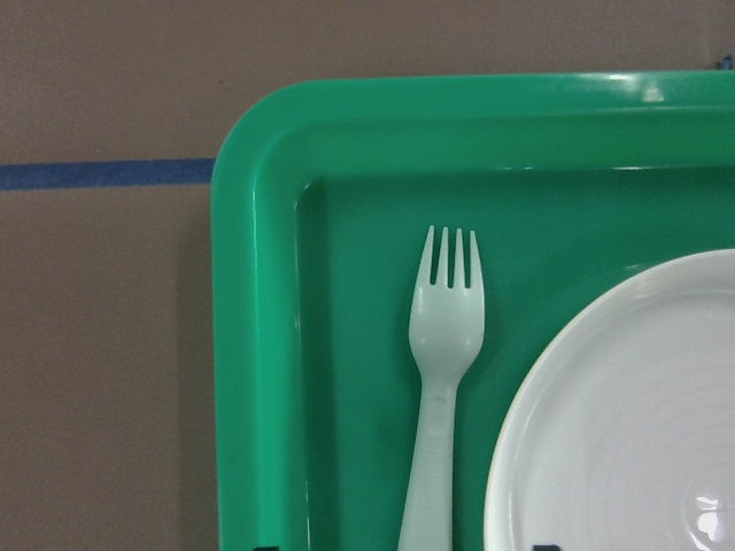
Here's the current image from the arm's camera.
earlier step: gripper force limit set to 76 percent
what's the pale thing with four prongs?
it's a fork.
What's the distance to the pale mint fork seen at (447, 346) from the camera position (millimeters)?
Approximately 186 mm.
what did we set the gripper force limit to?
it was set to 76 percent.
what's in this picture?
it shows a pale fork and part of a white plate on a green tray, seen from above.
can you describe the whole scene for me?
a green tray with rounded corners sits on a brownish surface, with a pale fork and a round white plate on it. the plate is on the right and runs out of the frame. a strip of blue runs across the surface to the left of the tray.
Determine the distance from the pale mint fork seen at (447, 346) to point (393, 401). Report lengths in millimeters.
Approximately 29 mm.
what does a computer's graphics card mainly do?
it mainly does the calculations for drawing images and video on the screen.
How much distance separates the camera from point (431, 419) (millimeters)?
Approximately 187 mm.
